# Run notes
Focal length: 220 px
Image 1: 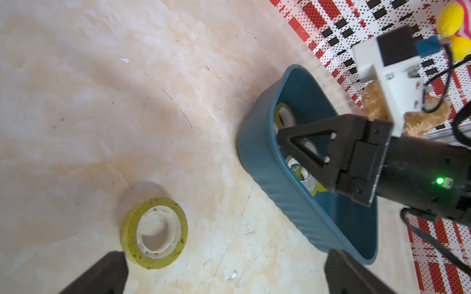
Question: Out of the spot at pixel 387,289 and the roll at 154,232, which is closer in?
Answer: the spot at pixel 387,289

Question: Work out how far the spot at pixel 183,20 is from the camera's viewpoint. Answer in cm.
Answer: about 25.8cm

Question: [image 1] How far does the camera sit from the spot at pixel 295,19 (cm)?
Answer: about 51.1cm

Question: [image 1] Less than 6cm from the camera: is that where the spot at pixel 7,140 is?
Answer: no

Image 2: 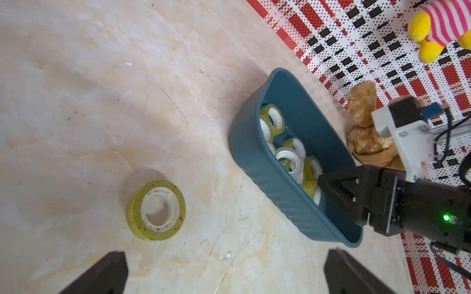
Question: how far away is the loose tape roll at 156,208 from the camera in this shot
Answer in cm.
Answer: about 20.0cm

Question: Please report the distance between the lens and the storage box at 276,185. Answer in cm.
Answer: about 27.5cm

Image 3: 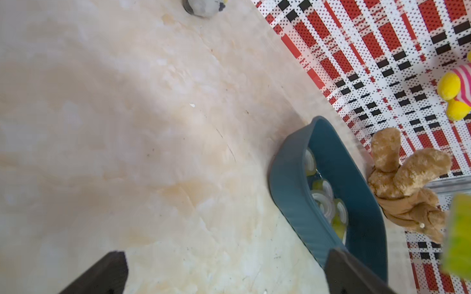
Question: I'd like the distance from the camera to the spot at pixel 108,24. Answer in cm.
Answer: about 20.8cm

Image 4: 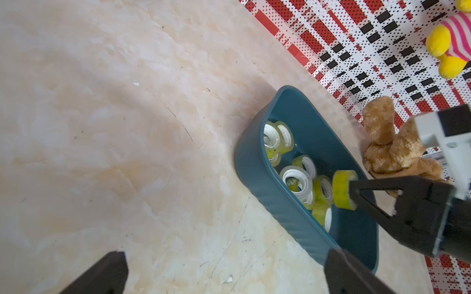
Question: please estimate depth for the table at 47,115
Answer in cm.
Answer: about 17.1cm

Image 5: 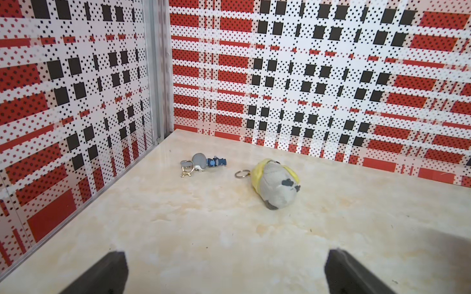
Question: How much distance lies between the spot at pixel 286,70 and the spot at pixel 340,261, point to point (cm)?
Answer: about 43.4cm

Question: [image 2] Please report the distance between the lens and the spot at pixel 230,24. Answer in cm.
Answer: about 38.7cm

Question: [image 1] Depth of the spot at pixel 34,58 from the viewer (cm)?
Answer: about 14.7cm

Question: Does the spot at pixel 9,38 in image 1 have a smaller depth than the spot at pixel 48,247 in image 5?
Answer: yes

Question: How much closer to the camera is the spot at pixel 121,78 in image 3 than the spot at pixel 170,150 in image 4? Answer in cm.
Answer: 3.1cm

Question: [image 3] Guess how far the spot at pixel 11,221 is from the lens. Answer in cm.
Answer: about 12.8cm

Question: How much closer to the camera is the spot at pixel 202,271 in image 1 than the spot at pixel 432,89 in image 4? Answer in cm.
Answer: 38.9cm

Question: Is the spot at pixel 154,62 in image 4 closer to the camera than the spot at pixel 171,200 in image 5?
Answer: yes

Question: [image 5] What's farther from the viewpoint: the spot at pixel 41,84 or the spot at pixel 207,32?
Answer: the spot at pixel 207,32

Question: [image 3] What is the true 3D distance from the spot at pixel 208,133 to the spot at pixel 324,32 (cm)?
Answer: about 42.3cm

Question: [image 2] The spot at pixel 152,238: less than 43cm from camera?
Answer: yes

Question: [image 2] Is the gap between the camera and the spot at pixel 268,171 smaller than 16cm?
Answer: no

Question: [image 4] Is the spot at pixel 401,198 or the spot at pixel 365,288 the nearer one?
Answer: the spot at pixel 365,288

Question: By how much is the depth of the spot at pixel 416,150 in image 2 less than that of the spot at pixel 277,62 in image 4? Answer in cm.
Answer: 20.6cm

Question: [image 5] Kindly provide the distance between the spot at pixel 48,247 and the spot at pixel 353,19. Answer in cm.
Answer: about 57.4cm

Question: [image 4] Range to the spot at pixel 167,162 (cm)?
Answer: about 22.8cm

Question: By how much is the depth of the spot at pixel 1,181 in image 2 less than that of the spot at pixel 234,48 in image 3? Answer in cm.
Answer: 21.7cm

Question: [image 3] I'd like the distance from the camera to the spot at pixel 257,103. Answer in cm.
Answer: about 35.3cm

